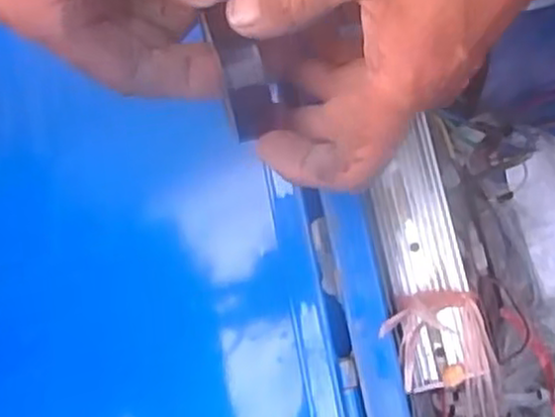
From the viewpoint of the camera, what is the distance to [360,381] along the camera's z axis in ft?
1.16

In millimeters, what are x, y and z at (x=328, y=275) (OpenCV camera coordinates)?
(27, 32, 368)

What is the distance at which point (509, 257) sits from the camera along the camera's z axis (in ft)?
1.94

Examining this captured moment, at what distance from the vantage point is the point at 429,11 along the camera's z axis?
0.24 m

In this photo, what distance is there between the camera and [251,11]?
276 mm

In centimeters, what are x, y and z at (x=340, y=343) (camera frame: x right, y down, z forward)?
(3.3, 6.5, 36.7)

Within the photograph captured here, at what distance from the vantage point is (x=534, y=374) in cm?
54.0

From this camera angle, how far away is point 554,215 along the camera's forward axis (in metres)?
0.59

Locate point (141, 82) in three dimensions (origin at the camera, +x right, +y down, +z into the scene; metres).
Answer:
(-0.053, -0.051, 0.296)

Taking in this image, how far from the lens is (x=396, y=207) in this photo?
0.40 metres

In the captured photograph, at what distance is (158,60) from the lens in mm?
296

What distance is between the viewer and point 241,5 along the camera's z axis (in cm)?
27.8
